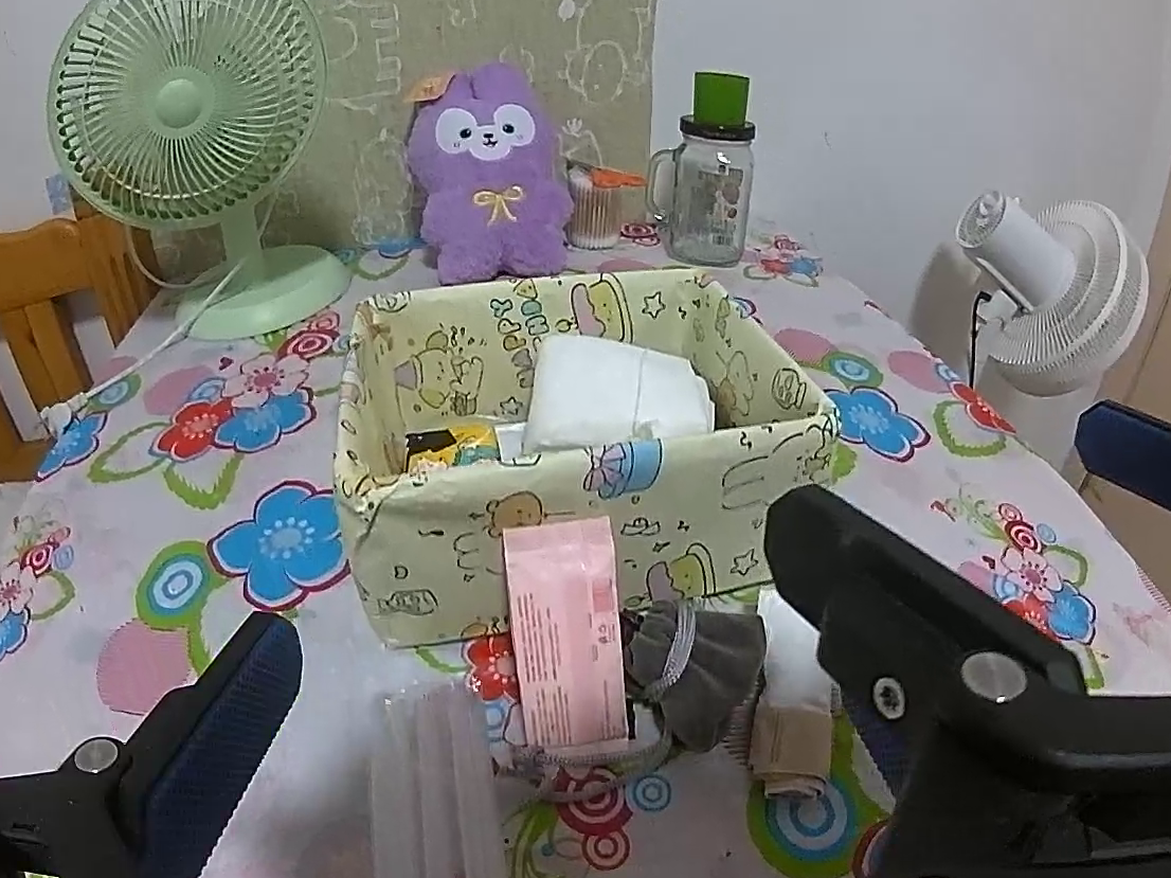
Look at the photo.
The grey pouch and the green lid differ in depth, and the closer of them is the grey pouch.
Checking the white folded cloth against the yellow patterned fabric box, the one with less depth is the yellow patterned fabric box.
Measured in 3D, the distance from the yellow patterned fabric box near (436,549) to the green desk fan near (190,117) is 0.351 m.
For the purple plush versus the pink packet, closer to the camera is the pink packet.
